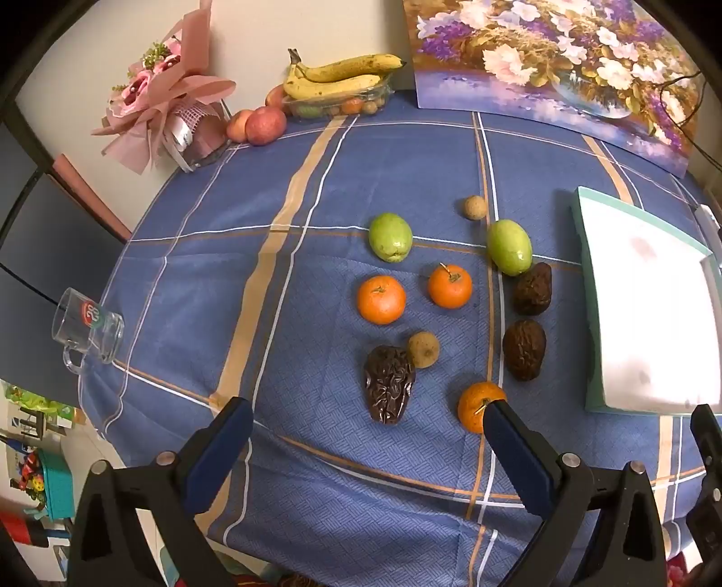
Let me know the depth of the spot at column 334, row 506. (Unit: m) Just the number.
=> 0.172
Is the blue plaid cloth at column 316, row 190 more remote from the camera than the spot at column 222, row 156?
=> nope
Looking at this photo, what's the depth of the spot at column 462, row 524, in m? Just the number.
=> 0.148
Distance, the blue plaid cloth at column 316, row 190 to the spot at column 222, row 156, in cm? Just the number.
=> 29.6
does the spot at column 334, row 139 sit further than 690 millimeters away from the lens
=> nope
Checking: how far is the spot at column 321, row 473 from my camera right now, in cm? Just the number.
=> 18.6
